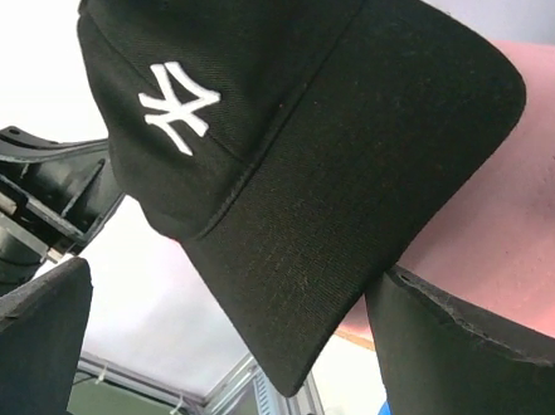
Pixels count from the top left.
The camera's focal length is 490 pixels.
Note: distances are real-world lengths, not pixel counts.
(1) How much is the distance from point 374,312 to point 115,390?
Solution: Straight line: 89.2 centimeters.
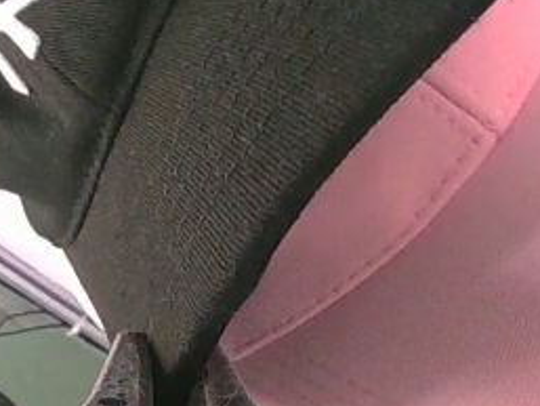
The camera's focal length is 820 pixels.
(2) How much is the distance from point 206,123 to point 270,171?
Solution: Straight line: 1.5 centimeters.
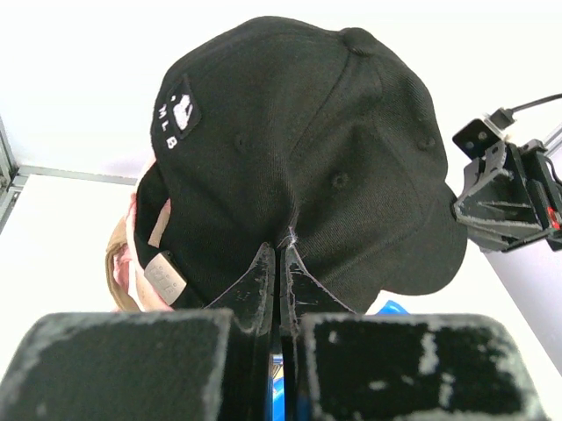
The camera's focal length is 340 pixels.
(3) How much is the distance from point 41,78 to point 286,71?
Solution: Straight line: 59.0 centimeters.
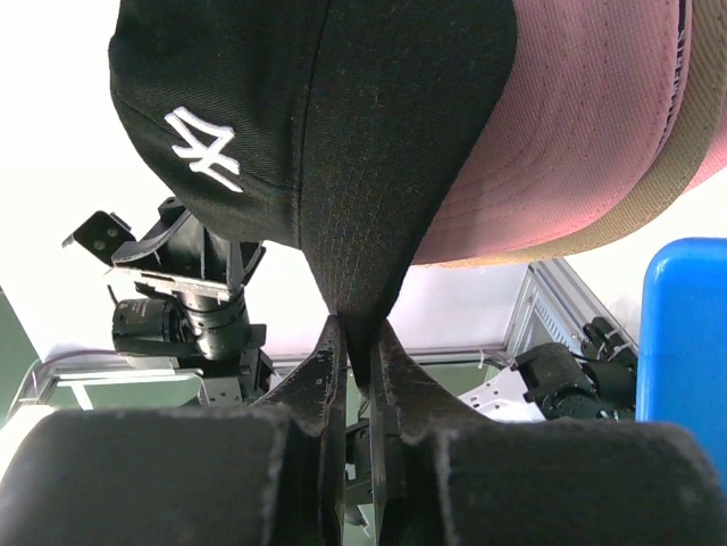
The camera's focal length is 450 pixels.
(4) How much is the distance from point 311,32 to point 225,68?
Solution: Straight line: 2.4 centimeters.
